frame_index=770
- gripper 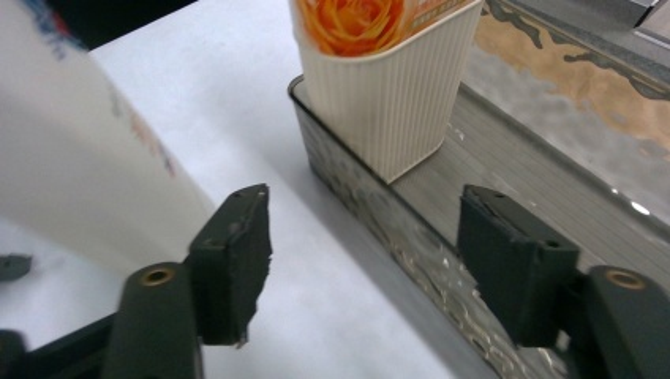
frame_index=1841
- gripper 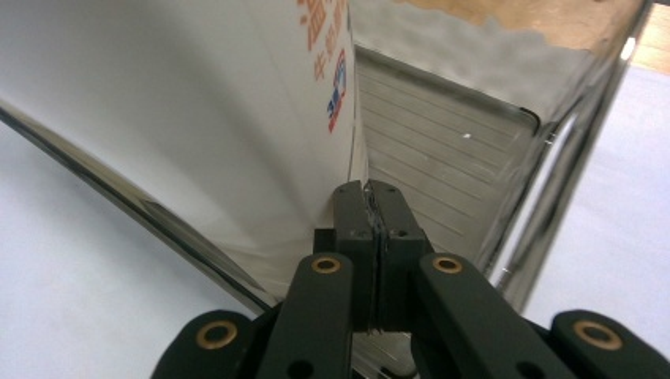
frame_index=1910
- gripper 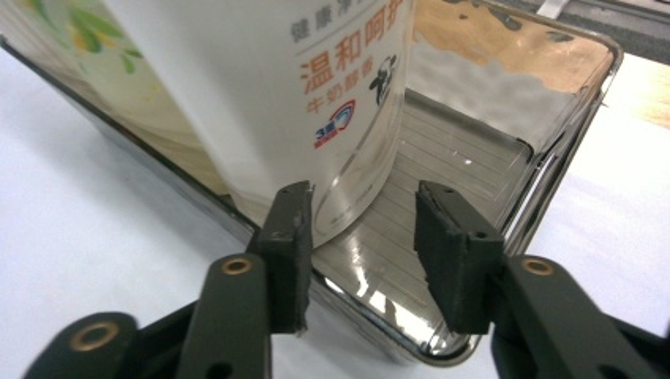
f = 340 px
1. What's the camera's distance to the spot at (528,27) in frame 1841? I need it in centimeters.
14.7cm
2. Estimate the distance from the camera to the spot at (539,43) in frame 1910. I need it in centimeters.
16.3cm
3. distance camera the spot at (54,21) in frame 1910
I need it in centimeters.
10.0cm
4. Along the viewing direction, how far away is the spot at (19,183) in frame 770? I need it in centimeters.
10.3cm
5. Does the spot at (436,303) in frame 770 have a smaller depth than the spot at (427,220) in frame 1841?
no
